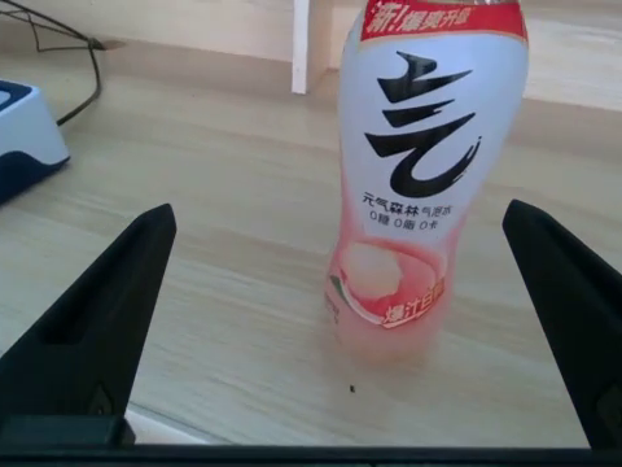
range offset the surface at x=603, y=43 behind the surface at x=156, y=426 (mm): 219
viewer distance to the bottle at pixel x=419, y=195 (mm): 152
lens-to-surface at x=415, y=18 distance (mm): 125
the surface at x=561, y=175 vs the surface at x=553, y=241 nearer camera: surface at x=553, y=241
